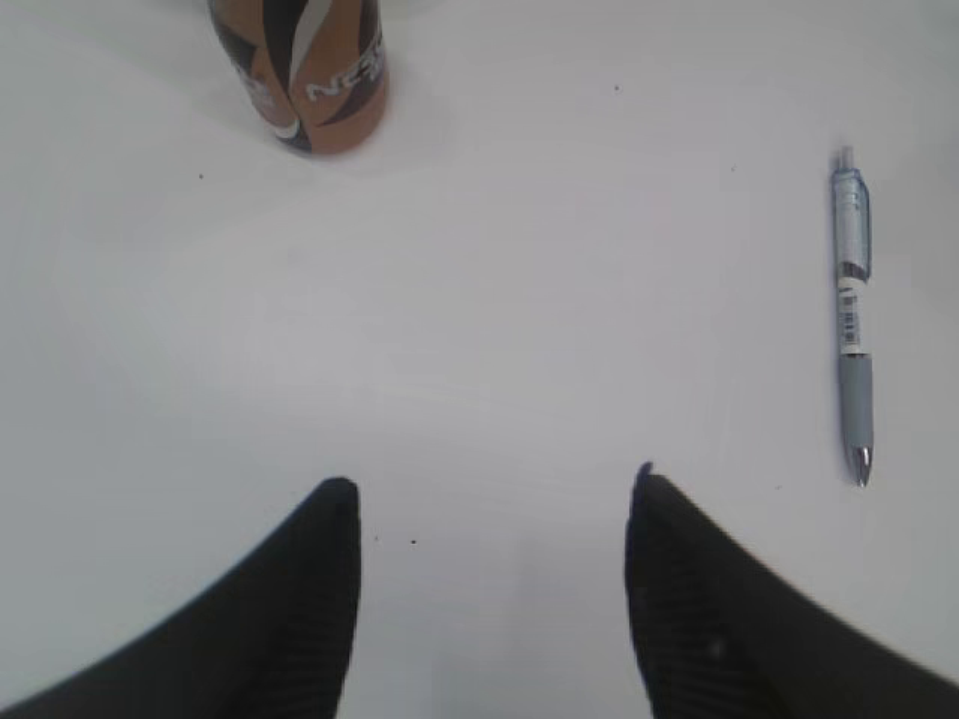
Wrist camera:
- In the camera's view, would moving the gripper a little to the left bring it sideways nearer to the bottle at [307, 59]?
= yes
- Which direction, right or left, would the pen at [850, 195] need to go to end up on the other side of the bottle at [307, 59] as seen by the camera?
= left
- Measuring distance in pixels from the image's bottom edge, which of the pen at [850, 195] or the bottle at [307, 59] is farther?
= the bottle
